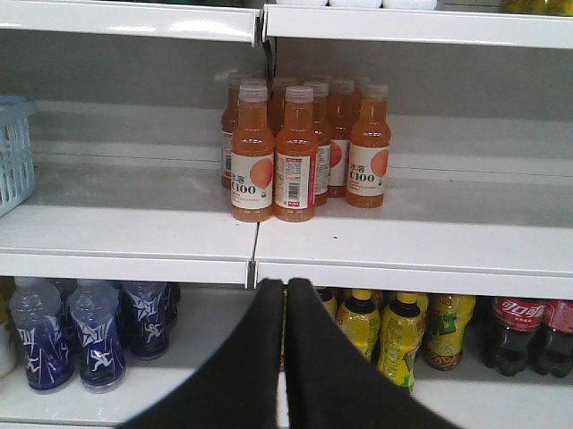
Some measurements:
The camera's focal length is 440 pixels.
> How much length does the peach-labelled juice bottle at x=297, y=140 have?
It comes to about 7.8 inches.
> the peach-labelled juice bottle at x=297, y=140 how wide
Maybe 2.3 inches.
> How far back from the lens is the peach-labelled juice bottle at x=297, y=140?
The camera is 24.8 inches from the peach-labelled juice bottle at x=297, y=140.
> Find the depth of the coke at x=516, y=316.
I'd say 29.5 inches.
